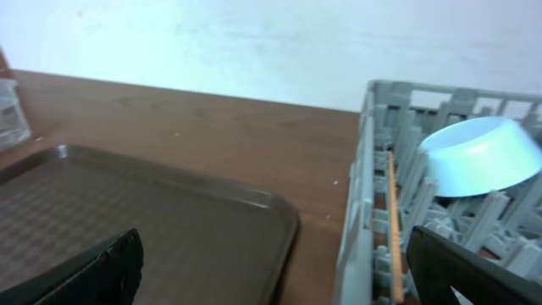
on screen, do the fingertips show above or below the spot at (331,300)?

above

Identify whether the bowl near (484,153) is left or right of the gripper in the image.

right

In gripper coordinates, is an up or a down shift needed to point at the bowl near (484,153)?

down

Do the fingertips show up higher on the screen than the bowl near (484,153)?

no

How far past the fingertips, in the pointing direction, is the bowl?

169 millimeters

